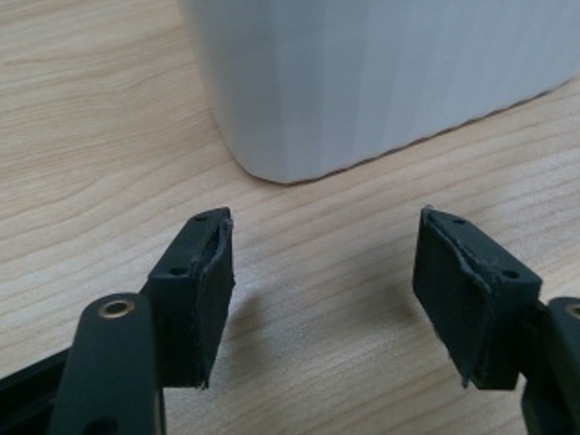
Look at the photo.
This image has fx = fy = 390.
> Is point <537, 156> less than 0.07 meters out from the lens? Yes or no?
no
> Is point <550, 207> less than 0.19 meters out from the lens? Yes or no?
yes
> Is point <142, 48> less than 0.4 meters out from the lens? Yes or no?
yes
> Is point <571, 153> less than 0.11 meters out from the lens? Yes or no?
no
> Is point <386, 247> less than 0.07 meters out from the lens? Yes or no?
no
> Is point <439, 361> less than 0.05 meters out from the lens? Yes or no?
no
